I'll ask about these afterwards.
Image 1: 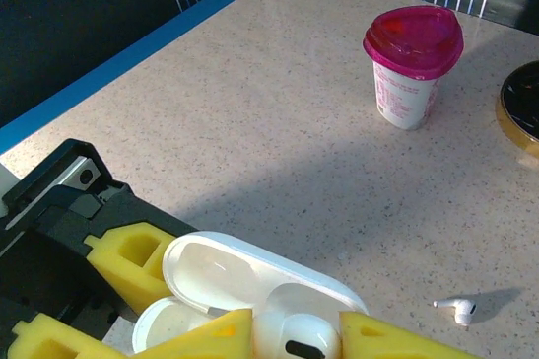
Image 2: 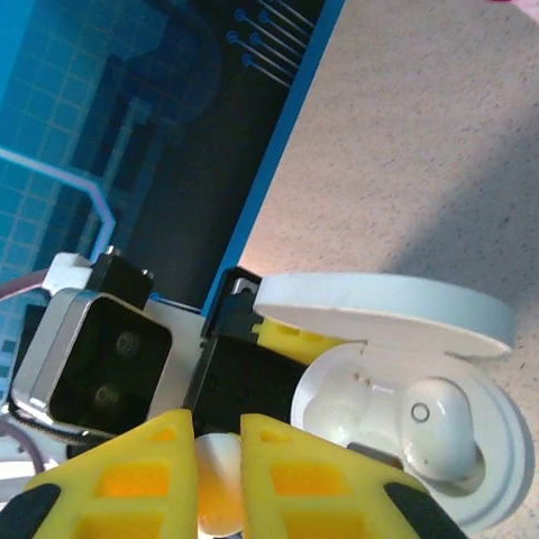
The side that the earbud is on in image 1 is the right.
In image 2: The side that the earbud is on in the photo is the right.
